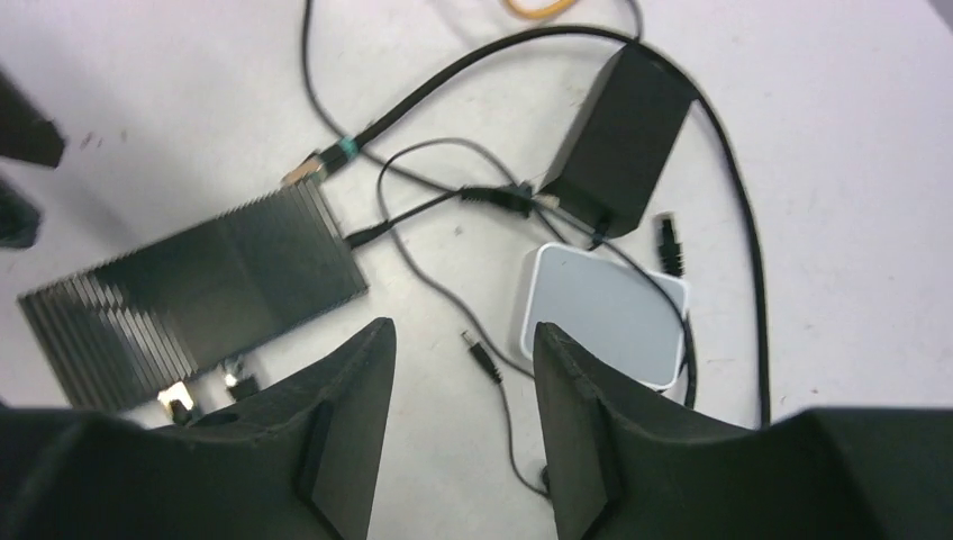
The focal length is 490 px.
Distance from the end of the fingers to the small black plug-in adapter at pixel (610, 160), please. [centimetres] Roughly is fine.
18
